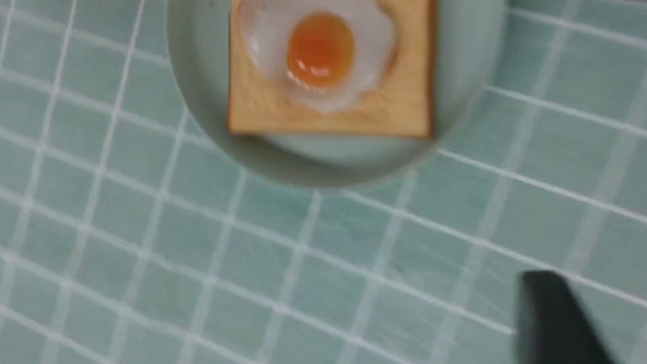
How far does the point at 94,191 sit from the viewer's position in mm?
402

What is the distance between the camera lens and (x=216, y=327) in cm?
37.8

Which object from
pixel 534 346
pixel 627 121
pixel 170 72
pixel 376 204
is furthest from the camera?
pixel 170 72

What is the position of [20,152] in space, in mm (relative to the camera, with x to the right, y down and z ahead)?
(-199, -20, 421)

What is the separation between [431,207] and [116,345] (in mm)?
227

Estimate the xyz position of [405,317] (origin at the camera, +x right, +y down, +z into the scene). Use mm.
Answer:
(45, 74, 332)

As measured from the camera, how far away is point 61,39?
15.66 inches

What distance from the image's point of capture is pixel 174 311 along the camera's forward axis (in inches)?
15.29

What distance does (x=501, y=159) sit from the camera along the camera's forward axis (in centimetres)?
30.2

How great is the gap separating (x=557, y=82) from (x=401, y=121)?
0.078 meters

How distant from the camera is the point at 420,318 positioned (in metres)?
0.329

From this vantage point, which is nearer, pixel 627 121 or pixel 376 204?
pixel 627 121

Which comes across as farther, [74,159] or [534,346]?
[74,159]

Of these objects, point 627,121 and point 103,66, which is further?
point 103,66

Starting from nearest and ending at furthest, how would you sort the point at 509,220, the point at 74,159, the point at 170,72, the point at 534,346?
the point at 534,346
the point at 509,220
the point at 170,72
the point at 74,159

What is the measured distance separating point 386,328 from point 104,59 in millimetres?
237

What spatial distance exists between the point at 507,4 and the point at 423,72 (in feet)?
0.177

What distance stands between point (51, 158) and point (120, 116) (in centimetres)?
6.2

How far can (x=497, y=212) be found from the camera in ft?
1.004

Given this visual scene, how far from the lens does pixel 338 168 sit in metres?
0.332

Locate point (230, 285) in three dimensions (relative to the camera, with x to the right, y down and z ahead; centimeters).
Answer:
(-5.5, 6.2, 37.1)

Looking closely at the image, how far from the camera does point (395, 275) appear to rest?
0.331 m

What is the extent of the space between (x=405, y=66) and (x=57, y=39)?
0.235 metres
